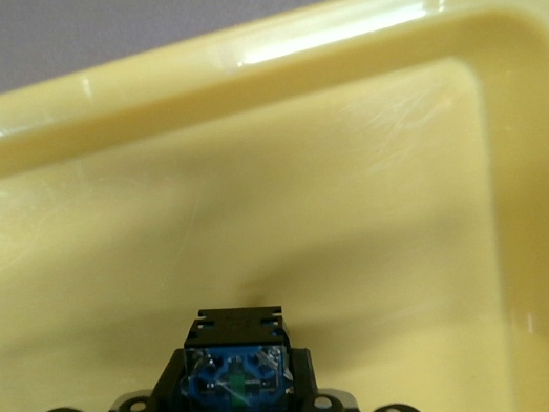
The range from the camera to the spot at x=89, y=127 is 14 centimeters.
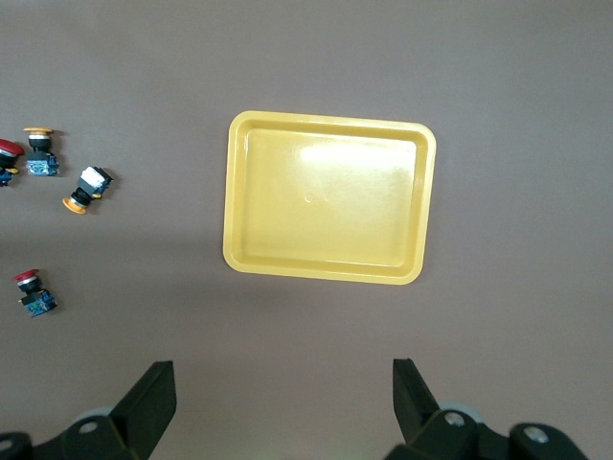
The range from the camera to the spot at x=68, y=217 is 65 centimeters.
